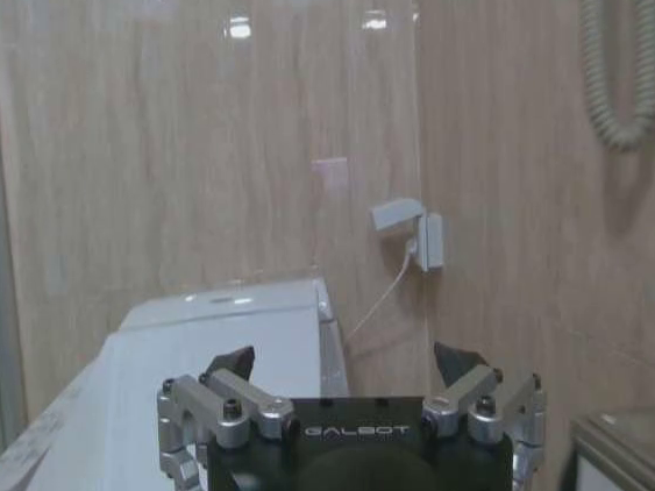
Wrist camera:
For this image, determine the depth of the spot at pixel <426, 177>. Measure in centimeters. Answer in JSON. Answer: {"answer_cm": 89.7}
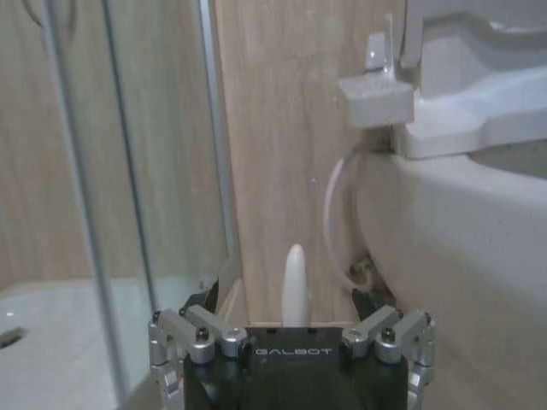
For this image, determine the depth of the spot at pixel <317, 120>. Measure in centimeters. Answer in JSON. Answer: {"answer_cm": 69.5}
